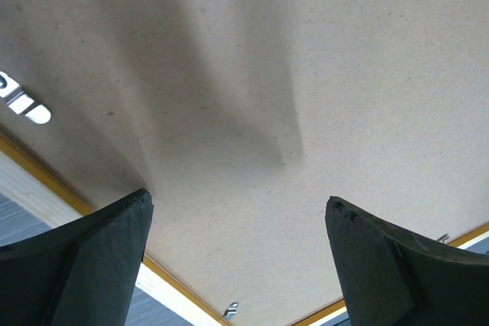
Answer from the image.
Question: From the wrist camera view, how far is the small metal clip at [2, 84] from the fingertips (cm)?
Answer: 10.5 centimeters.

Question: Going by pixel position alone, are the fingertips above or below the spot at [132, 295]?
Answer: Above.

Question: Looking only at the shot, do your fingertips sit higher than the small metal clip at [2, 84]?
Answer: No.

